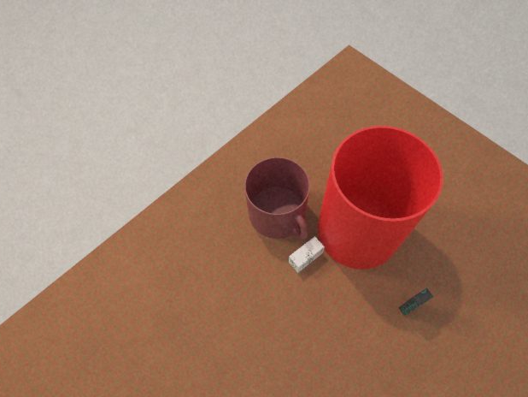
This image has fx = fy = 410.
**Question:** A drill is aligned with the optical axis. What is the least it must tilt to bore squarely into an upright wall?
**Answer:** 64°

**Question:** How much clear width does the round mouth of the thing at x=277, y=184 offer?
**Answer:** 3.7 inches

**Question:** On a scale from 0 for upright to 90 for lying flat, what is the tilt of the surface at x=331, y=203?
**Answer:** 0°

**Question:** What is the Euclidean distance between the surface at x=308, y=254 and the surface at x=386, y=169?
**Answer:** 6.9 inches

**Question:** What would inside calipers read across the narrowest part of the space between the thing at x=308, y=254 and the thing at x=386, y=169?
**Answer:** 0.2 inches

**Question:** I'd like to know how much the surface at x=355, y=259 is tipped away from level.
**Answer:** 90°

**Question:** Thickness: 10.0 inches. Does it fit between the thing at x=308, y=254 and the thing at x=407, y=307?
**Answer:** no

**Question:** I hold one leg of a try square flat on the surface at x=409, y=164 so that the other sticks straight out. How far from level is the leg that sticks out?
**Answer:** 0°

